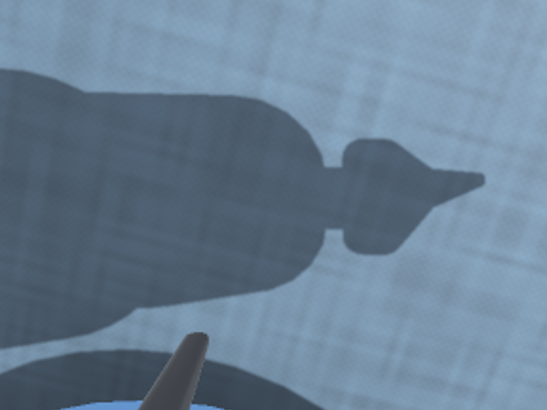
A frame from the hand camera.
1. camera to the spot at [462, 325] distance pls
0.255m
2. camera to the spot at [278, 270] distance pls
0.254m
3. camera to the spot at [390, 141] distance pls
0.231m
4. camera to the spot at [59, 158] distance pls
0.247m
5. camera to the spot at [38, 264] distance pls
0.264m
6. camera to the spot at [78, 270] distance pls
0.263m
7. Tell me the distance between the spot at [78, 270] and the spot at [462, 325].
0.106m
